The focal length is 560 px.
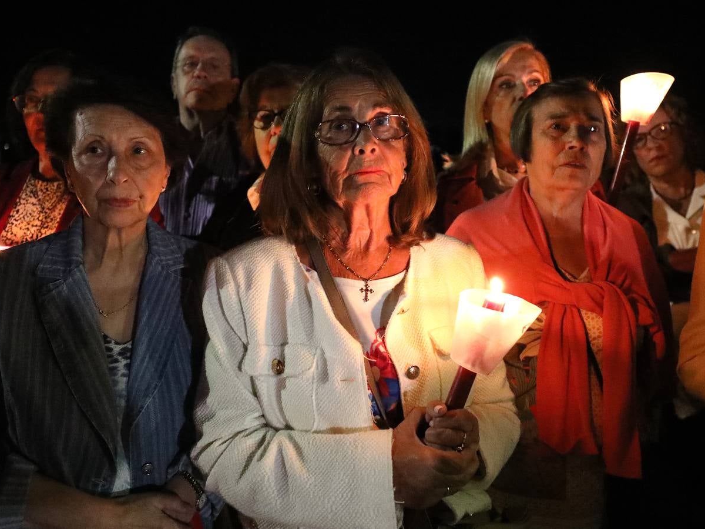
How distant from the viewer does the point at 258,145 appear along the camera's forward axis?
11.9ft

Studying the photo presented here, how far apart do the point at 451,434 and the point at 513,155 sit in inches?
98.2

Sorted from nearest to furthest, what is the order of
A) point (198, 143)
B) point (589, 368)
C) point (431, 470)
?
point (431, 470) → point (589, 368) → point (198, 143)

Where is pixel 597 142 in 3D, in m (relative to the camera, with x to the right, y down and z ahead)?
(1.13, -0.56, 2.57)

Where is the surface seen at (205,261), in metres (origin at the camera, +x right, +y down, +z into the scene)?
(-0.63, -0.01, 2.43)

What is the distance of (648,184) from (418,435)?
336cm

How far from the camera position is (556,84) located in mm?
2646

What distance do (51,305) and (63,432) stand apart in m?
0.46

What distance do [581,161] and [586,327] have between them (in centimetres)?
76

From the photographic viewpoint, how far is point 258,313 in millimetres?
2062

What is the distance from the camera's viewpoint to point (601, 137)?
8.50ft

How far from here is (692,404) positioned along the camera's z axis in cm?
261

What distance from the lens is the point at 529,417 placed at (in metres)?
2.63

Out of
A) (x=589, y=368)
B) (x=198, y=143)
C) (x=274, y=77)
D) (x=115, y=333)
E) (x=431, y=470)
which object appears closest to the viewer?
(x=431, y=470)

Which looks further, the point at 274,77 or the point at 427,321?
the point at 274,77

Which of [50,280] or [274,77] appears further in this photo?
[274,77]

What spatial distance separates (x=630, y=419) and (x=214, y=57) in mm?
3725

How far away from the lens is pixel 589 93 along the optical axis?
102 inches

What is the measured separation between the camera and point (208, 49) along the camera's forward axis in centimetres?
431

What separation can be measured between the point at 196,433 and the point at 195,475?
0.69 feet

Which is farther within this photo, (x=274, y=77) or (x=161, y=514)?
(x=274, y=77)

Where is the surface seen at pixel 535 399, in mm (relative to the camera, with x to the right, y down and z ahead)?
(849, 628, 2602)

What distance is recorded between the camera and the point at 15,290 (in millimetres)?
2115
